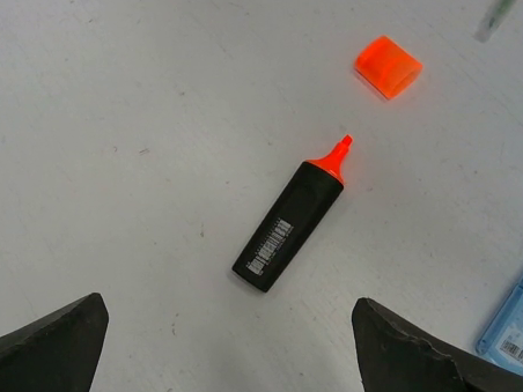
Q1. Horizontally speaking, is the orange cap near (x=383, y=64) right of the tool tip? True or false?
A1. True.

Q2. Horizontally speaking, is the orange-black highlighter near (x=314, y=187) right of the tool tip? True or false?
A2. True.

Q3. Horizontally speaking, is the blue highlighter near (x=515, y=341) right of the tool tip? True or false?
A3. True.

Q4. How far away along the pointing direction is the orange-black highlighter near (x=314, y=187) from the gripper fingertips (cm)? Just the number.
A4. 10

Q5. How far in the gripper's pointing direction does the orange cap near (x=383, y=64) lie beyond the fingertips (cm)? Just the number.
A5. 17

